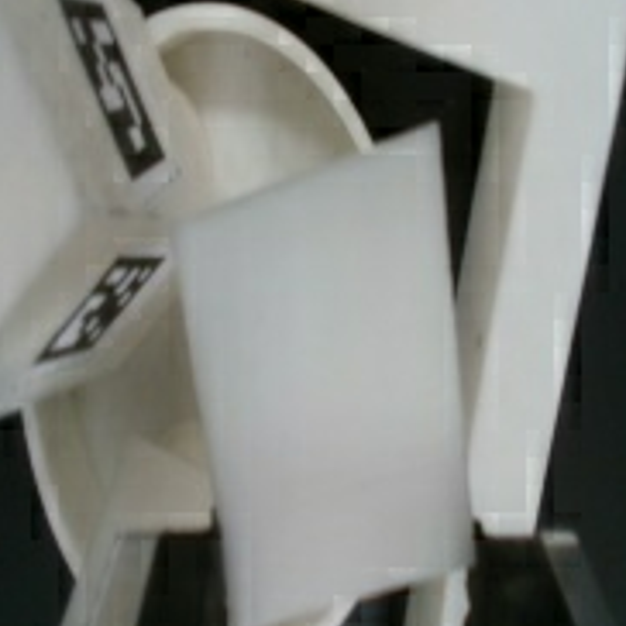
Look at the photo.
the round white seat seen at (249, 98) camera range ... 14.8 cm
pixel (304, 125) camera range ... 14.8 cm
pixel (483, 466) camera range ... 14.0 cm
